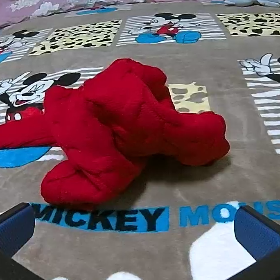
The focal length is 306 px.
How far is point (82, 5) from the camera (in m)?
1.329
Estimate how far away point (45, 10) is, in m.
1.361
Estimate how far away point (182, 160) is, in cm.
34.0
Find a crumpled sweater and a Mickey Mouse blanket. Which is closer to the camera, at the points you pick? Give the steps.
Crumpled sweater: pixel (114, 129), depth ≈ 30.6 cm
Mickey Mouse blanket: pixel (261, 186), depth ≈ 33.7 cm
Comparison: 30.6 < 33.7
Closer to the camera: crumpled sweater
